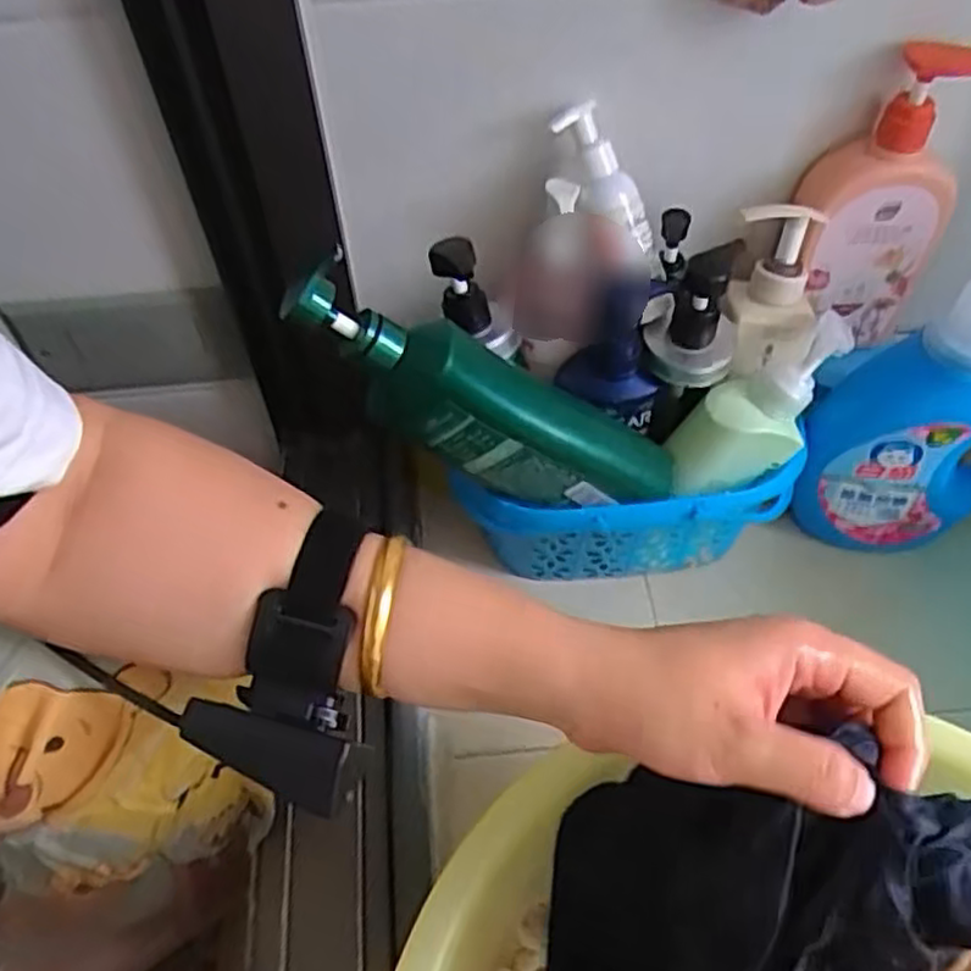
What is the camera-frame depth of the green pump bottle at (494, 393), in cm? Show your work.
Opposite edges: (295, 284), (663, 498)
Actual size across the view ≈ 26.3 cm
Size in pixels = √((663 − 295)² + (498 − 284)²) = 426 px
Focal length ≈ 840 px
Distance from the camera = focal length × actual size ÷ size in pixels = 840 × 26.3 ÷ 426 = 51.9 cm
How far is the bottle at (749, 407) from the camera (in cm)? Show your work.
Opposite edges: (672, 466), (853, 343)
Actual size across the view ≈ 14.6 cm
Size in pixels = √((853 − 672)² + (466 − 343)²) = 219 px
Distance from the camera = focal length × actual size ÷ size in pixels = 840 × 14.6 ÷ 219 = 56.0 cm
